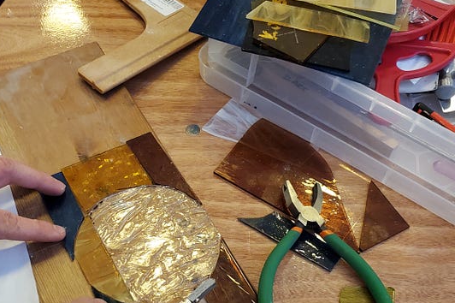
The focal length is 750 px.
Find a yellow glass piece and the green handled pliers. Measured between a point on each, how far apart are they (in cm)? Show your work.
Yellow glass piece: at (156, 242), depth ≈ 75.5 cm
Green handled pliers: at (332, 240), depth ≈ 72.5 cm
Gap in the image plane ≈ 16.8 cm
Depth gap = 75.5 − 72.5 = 3.0 cm
Distance = √(gap in the image plane² + depth gap²) = √(16.8² + 3.0²) = 17.1 cm
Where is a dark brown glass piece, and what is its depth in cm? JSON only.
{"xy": [235, 301], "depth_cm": 70.6}
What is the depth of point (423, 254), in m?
0.735
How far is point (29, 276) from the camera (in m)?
0.736
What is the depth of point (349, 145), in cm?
78.6
